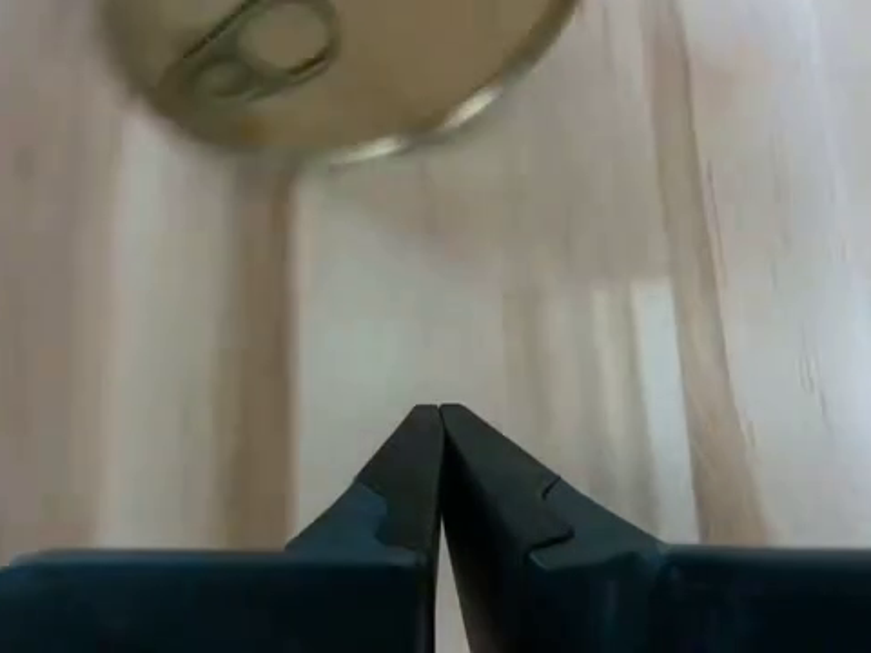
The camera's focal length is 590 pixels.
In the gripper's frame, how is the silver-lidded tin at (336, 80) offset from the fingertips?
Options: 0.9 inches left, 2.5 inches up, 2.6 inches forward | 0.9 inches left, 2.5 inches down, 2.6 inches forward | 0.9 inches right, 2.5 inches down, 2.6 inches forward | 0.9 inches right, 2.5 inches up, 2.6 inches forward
0.9 inches left, 2.5 inches up, 2.6 inches forward
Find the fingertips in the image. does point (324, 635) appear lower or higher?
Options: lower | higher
lower
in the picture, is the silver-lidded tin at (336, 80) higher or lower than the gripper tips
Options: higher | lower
higher
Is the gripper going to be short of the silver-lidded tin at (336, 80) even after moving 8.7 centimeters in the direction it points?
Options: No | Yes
No
